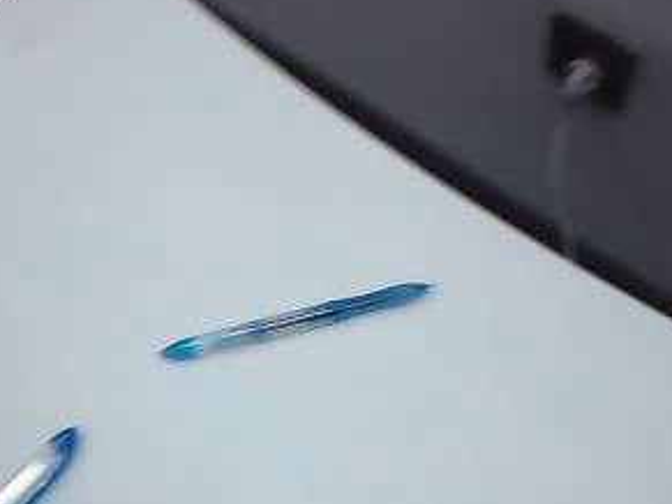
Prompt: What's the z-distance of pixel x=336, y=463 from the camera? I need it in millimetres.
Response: 492 millimetres

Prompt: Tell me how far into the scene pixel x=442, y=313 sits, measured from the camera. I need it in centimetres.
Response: 52.6 centimetres

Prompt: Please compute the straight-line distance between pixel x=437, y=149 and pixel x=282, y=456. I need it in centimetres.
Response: 86.1 centimetres

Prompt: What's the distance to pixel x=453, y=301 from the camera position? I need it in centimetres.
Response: 52.8 centimetres

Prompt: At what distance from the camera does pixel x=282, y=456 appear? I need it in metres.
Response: 0.496 metres

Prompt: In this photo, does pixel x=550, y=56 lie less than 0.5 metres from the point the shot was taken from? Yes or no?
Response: no

